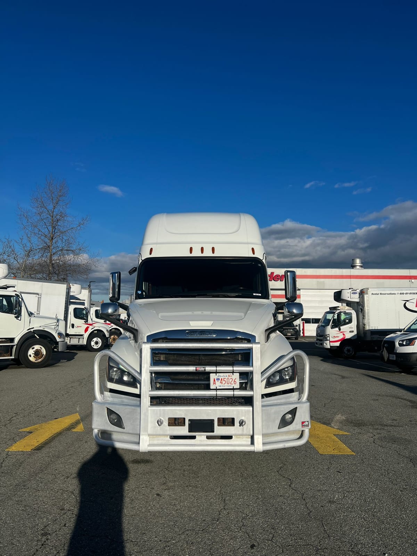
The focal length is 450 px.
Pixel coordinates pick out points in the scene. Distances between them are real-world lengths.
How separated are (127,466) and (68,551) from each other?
1.79 m

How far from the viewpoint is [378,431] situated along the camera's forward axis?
6.30 m

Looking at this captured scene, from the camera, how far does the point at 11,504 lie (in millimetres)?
3793

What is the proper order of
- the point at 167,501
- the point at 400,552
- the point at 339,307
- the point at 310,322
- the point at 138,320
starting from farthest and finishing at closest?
the point at 310,322, the point at 339,307, the point at 138,320, the point at 167,501, the point at 400,552

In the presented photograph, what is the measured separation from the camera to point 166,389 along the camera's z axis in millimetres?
4211

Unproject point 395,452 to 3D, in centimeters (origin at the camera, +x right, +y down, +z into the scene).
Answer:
(218, 204, 527)

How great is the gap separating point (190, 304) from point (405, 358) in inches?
424

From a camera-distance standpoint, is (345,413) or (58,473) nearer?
(58,473)

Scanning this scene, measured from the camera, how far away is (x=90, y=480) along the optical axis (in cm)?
441

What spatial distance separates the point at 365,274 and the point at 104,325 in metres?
27.2

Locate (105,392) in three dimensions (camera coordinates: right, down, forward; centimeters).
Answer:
(-99, 110, 434)

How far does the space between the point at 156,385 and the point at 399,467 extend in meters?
2.76

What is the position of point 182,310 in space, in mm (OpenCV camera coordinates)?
(-282, 354, 4938)

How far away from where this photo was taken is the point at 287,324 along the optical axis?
5.01 m

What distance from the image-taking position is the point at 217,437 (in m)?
4.02

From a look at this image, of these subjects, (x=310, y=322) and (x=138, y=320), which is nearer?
(x=138, y=320)

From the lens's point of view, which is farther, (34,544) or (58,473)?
(58,473)

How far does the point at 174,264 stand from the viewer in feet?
20.4

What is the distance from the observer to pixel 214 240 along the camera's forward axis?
6.47 metres

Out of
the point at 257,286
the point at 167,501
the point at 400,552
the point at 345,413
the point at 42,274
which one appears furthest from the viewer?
the point at 42,274

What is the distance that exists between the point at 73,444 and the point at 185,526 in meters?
2.63

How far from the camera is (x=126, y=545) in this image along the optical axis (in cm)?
316

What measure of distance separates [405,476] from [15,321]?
12214 mm
